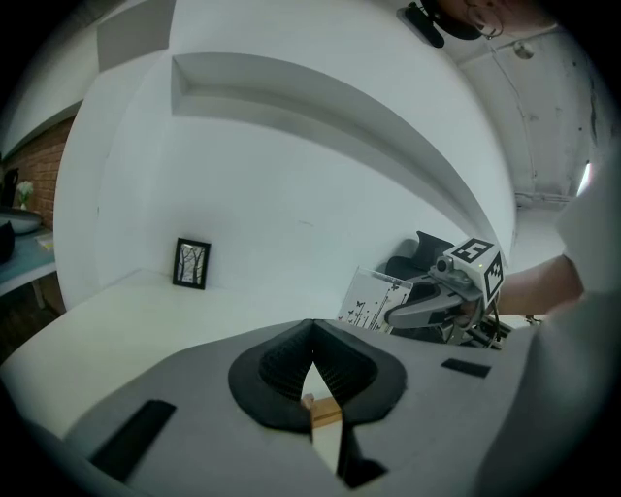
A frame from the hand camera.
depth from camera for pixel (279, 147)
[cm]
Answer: 42 cm
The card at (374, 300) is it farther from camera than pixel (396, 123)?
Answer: no
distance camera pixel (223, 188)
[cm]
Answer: 40 cm
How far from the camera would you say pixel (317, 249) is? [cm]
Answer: 53 cm
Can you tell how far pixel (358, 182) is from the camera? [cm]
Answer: 52 cm
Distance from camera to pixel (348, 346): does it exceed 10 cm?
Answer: no
